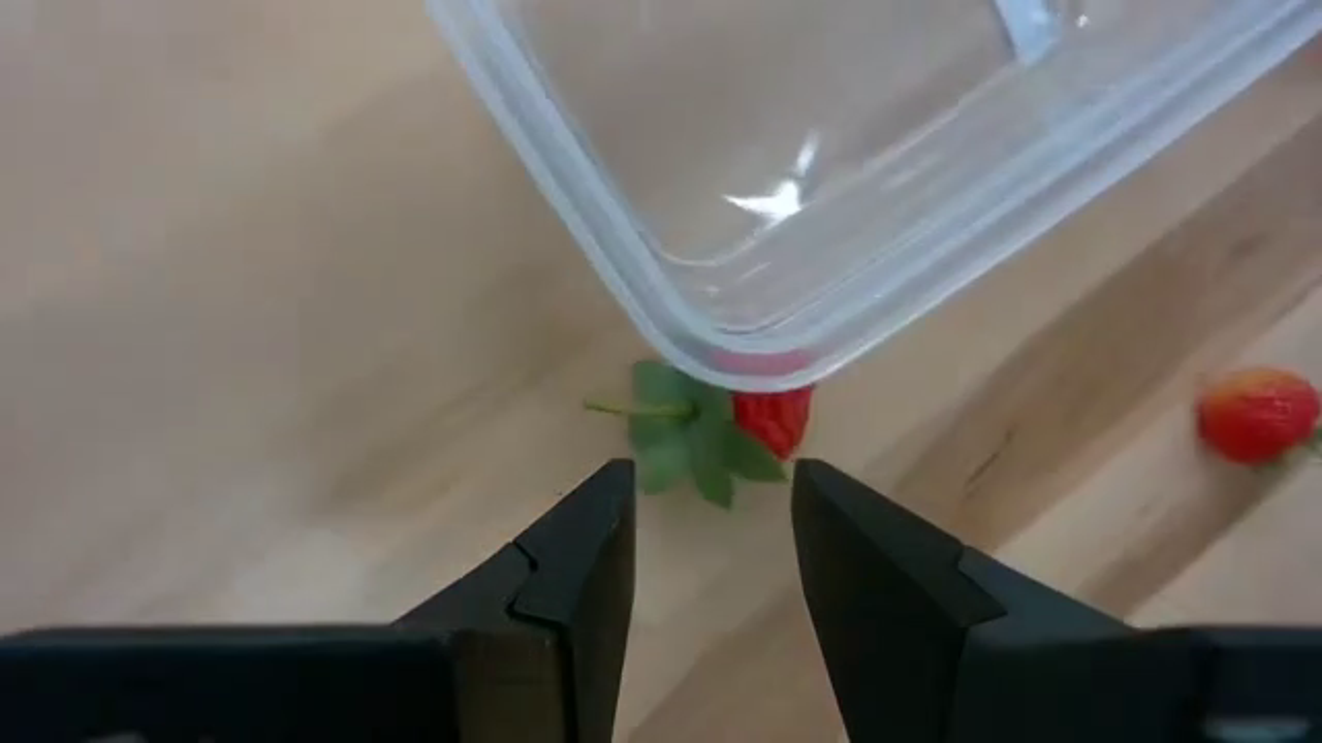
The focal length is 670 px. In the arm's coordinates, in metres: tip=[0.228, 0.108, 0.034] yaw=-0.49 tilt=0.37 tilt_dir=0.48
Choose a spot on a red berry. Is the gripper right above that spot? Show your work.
Red berry: pixel (769, 411)
Going straight down, the gripper lands at: (664, 448)
Offset right in the picture ≈ 0.023 m
Offset up in the picture ≈ 0.009 m
Picture right, in the arm's axes = (cos(yaw), sin(yaw)) = (cos(-0.49), sin(-0.49)) = (0.882, -0.471)
Picture up, in the arm's axes = (-sin(yaw), cos(yaw)) = (0.471, 0.882)
Move = offset right · picture right + offset up · picture up = 0.023 · (0.882, -0.471) + 0.009 · (0.471, 0.882) = (0.025, -0.003) m
Target = tip + move = (0.228, 0.108) + (0.025, -0.003) = (0.253, 0.105) m
Distance to move = √(0.025² + (-0.003)²) = 0.025 m
Lined up (within 0.02 m)? 0.025 ≥ 0.02, so no
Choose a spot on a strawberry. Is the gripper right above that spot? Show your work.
Strawberry: pixel (1261, 409)
Going straight down, the gripper lands at: (664, 448)
Offset right in the picture ≈ 0.160 m
Offset up in the picture ≈ 0.006 m
Picture right, in the arm's axes = (cos(yaw), sin(yaw)) = (cos(-0.49), sin(-0.49)) = (0.882, -0.471)
Picture up, in the arm's axes = (-sin(yaw), cos(yaw)) = (0.471, 0.882)
Move = offset right · picture right + offset up · picture up = 0.160 · (0.882, -0.471) + 0.006 · (0.471, 0.882) = (0.144, -0.070) m
Target = tip + move = (0.228, 0.108) + (0.144, -0.070) = (0.372, 0.038) m
Distance to move = √(0.144² + (-0.070)²) = 0.160 m
Lined up (within 0.02 m)? 0.160 ≥ 0.02, so no
